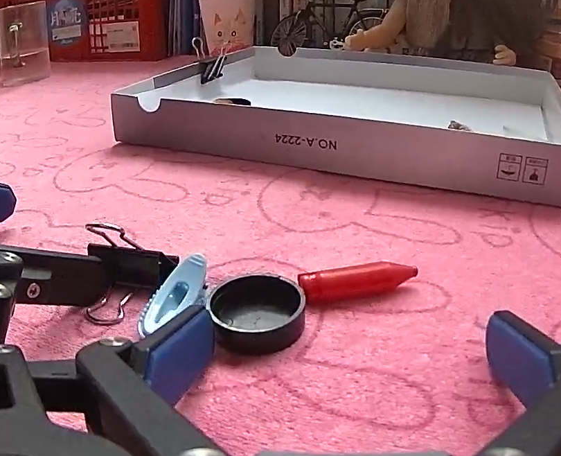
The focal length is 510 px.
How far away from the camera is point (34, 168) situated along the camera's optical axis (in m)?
0.326

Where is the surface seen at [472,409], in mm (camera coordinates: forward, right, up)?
(140, 56, -55)

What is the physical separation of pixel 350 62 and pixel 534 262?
337 millimetres

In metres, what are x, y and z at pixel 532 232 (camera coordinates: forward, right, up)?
(0.231, 0.122, -0.004)

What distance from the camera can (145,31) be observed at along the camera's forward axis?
0.684 metres

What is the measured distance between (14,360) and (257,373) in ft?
0.298

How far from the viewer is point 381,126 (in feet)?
0.895

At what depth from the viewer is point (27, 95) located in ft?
1.754

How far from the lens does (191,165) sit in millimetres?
316

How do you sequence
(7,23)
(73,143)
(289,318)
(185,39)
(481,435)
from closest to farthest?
(481,435)
(289,318)
(73,143)
(7,23)
(185,39)

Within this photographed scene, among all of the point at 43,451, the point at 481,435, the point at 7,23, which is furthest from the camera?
the point at 7,23

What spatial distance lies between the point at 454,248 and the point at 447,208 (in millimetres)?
41

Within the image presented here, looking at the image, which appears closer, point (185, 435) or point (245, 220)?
point (185, 435)

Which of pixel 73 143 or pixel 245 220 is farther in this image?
pixel 73 143

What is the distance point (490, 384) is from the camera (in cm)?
14.8

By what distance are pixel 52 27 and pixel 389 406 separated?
0.821 m

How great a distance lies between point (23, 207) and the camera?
0.271m

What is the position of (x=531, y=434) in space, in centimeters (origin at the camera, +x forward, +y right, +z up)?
(6.0, 3.3, -2.9)

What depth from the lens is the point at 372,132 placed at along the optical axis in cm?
27.6

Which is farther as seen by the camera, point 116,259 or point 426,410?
point 116,259

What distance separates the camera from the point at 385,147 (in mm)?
277

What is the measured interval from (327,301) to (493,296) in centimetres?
6.5

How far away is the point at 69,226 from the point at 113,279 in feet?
0.237
